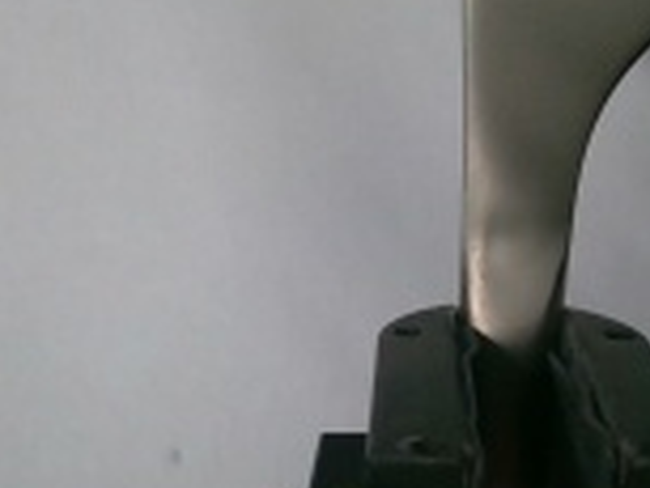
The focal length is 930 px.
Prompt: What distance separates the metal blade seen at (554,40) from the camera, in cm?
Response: 8.6

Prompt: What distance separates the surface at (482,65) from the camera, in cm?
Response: 8.8

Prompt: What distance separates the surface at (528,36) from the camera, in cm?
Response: 8.6

